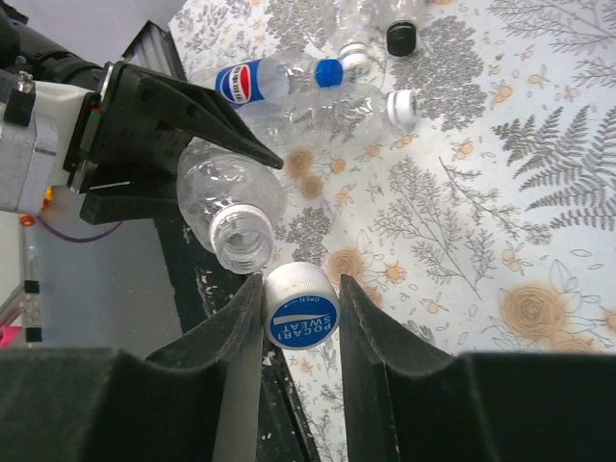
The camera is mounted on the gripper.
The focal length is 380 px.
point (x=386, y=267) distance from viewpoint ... 367 mm.
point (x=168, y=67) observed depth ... 675 mm.
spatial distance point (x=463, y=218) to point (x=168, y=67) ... 590 mm.
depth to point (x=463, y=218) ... 337 mm.
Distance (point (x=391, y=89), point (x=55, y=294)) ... 729 mm.
